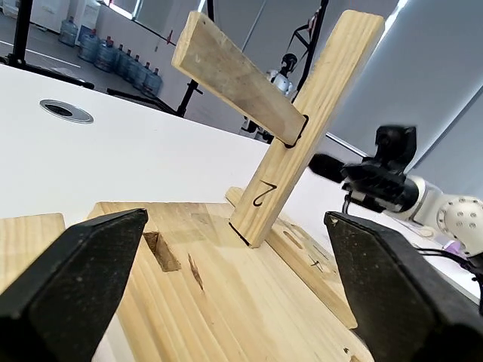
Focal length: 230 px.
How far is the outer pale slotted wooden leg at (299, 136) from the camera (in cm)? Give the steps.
Real size ≈ 20.8 cm
Endpoints: (243, 237), (367, 14)
Size in the image = √((367 − 243)² + (237 − 14)²) = 255 px
Distance = focal length × real size ÷ size in the image = 230 × 20.8 ÷ 255 = 18.8 cm
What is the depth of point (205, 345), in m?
0.115
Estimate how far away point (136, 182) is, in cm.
25.2
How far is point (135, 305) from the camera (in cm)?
11.6
